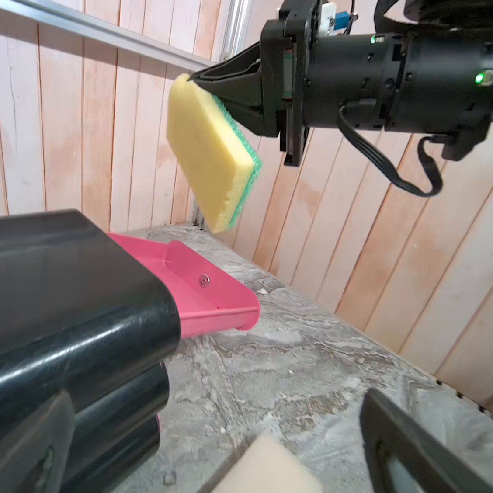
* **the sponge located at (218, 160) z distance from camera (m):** 0.222
